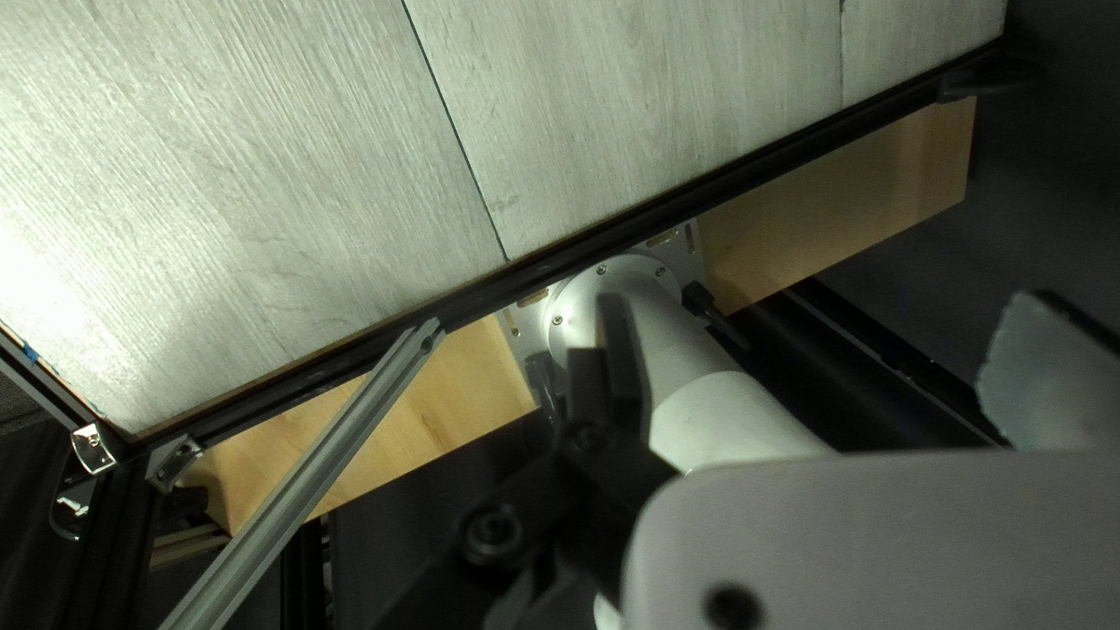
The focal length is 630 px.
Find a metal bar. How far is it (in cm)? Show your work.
Pixel: (315, 466)
Endpoints: (291, 468), (325, 495)
Size in pixels = √((325 − 291)² + (495 − 468)²) = 43 px
Real size ≈ 2.7 cm
Depth = focal length × real size ÷ size in pixels = 630 × 2.7 ÷ 43 = 39.6 cm
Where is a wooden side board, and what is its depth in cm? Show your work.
Pixel: (840, 216)
Endpoints: (704, 270), (970, 142)
Size in pixels = √((970 − 704)² + (270 − 142)²) = 295 px
Real size ≈ 28.6 cm
Depth = focal length × real size ÷ size in pixels = 630 × 28.6 ÷ 295 = 61.1 cm
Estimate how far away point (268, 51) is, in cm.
36.4
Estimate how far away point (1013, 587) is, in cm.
6.8
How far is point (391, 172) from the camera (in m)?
0.425
